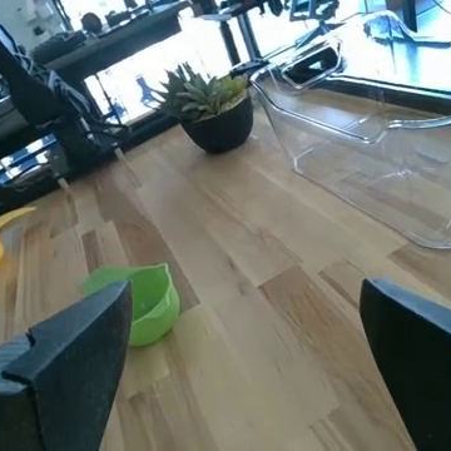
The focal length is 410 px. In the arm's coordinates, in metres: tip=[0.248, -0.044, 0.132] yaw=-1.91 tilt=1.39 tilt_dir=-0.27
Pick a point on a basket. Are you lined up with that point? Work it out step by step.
Basket: at (442, 176)
Going straight down, the gripper lands: below the picture
Gap right in the picture ~ 0.150 m
Gap up in the picture ~ 0.239 m
Picture right, in the arm's axes = (cos(yaw), sin(yaw)) = (cos(-1.91), sin(-1.91)) = (-0.333, -0.943)
Picture up, in the arm's axes = (-sin(yaw), cos(yaw)) = (0.943, -0.333)
Move = gap right * picture right + gap up * picture up = 0.150 * (-0.333, -0.943) + 0.239 * (0.943, -0.333) = (0.175, -0.221) m
New position = tip + move = (0.248, -0.044) + (0.175, -0.221) = (0.423, -0.265) m
Distance to move = sqrt(0.175**2 + (-0.221)**2) = 0.282 m
Lined up (within 0.02 m)? 0.282 >= 0.02, so no
